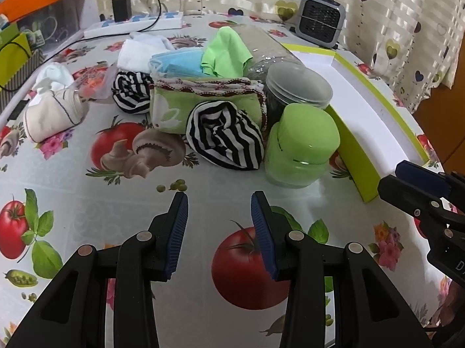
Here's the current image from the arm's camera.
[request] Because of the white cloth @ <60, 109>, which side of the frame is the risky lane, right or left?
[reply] left
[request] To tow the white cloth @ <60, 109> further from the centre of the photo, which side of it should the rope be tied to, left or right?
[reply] left
